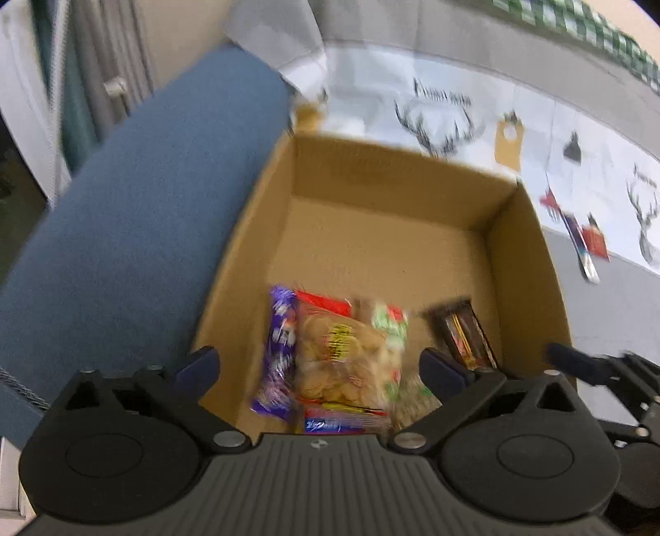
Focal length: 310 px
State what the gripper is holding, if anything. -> Nothing
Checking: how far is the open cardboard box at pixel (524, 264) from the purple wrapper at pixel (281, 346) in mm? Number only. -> 257
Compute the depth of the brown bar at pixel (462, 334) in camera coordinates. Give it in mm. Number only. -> 277
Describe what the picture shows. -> A black gripper is positioned over an open cardboard box containing several packaged snacks, with a blue padded piece of furniture on the left and a deer-patterned cloth behind.
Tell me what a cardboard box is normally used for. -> It is used for storing or carrying things.
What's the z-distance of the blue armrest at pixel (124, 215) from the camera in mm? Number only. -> 194
